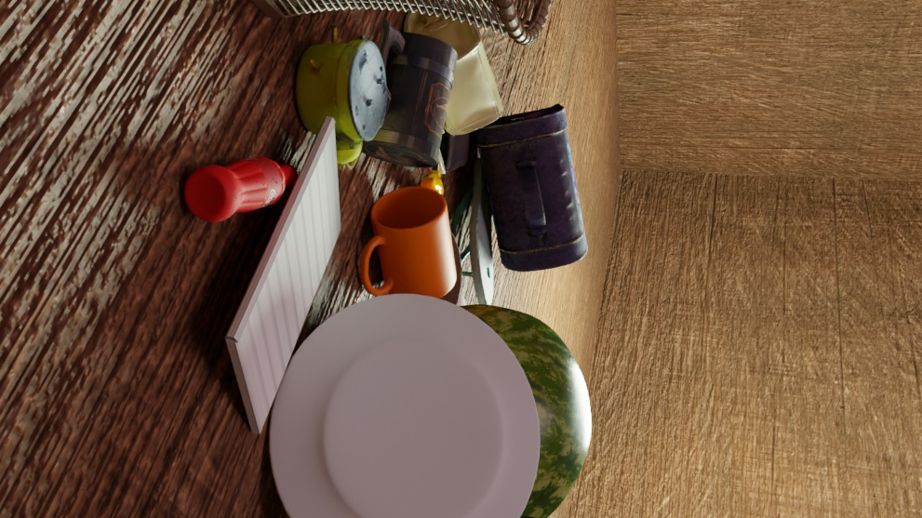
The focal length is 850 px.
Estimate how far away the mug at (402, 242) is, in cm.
87.5
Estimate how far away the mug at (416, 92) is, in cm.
79.8
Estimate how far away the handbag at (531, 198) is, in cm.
118.4
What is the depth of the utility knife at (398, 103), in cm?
87.4
